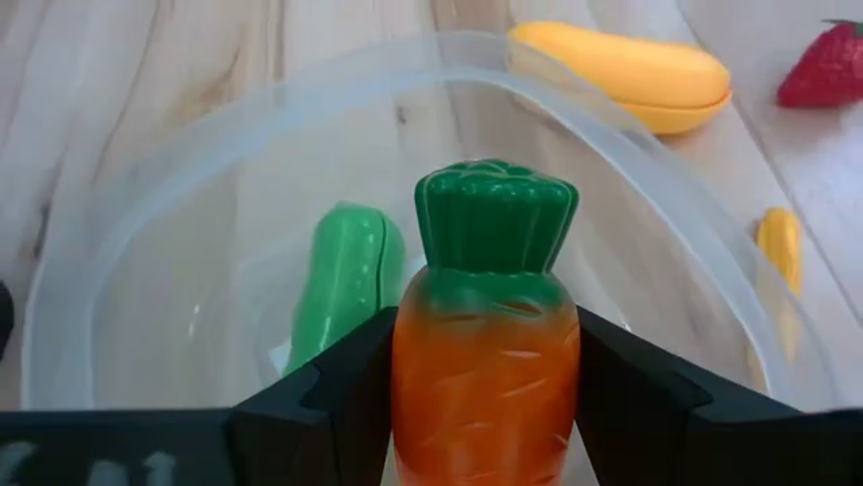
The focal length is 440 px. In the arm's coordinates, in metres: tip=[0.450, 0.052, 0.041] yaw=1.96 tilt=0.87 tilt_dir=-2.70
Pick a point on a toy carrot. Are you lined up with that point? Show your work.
Toy carrot: pixel (486, 353)
Spot straight below the gripper: (476, 324)
Offset right in the picture ≈ 0.001 m
Offset up in the picture ≈ -0.016 m
Picture right, in the arm's axes = (cos(yaw), sin(yaw)) = (cos(1.96), sin(1.96)) = (-0.379, 0.925)
Picture up, in the arm's axes = (-sin(yaw), cos(yaw)) = (-0.925, -0.379)
Move = offset right × picture right + offset up × picture up = 0.001 × (-0.379, 0.925) + (-0.016) × (-0.925, -0.379) = (0.014, 0.007) m
New position = tip + move = (0.450, 0.052) + (0.014, 0.007) = (0.464, 0.059) m
Distance to move = √(0.014² + 0.007²) = 0.016 m
Lined up (within 0.02 m)? 0.016 < 0.02, so yes
